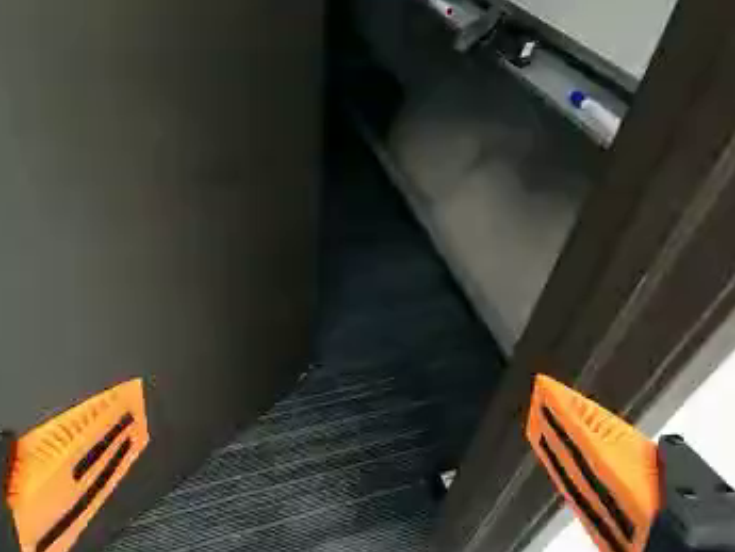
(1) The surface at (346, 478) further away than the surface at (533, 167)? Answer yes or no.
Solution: No
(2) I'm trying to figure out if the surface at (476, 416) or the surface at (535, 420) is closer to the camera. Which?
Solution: The surface at (535, 420)
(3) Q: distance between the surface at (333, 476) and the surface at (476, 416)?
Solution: 34.8 cm
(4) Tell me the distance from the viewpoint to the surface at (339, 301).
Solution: 134.4 cm
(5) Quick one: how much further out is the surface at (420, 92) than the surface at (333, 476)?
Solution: 66.1 cm
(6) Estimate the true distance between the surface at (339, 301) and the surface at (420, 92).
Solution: 77.5 cm
